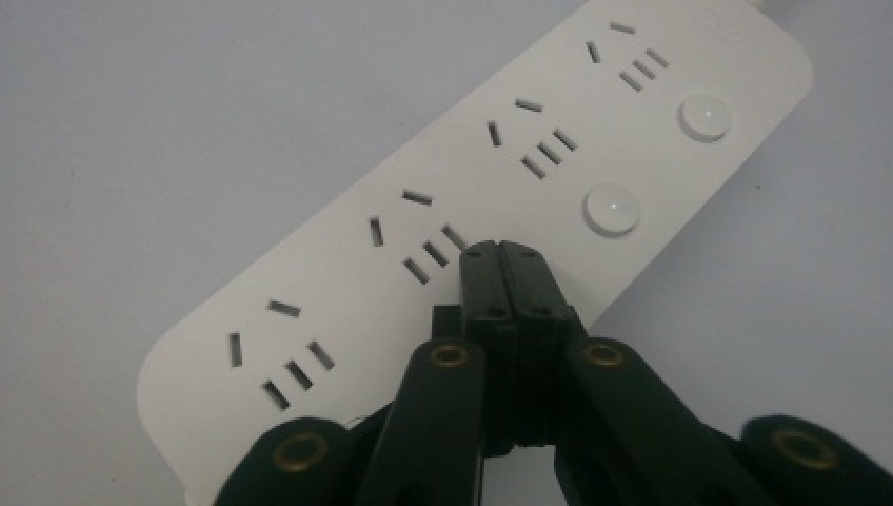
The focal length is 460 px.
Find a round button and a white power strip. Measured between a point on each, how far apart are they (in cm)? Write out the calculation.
Round button: at (611, 209), depth ≈ 11.9 cm
White power strip: at (348, 275), depth ≈ 11.1 cm
Gap across the image ≈ 6.8 cm
Depth gap = 11.9 - 11.1 = 0.8 cm
Total distance = √(gap across the image² + depth gap²) = √(6.8² + 0.8²) = 6.8 cm
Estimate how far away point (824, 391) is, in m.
0.141
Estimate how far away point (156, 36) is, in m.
0.168
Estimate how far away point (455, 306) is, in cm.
9.5
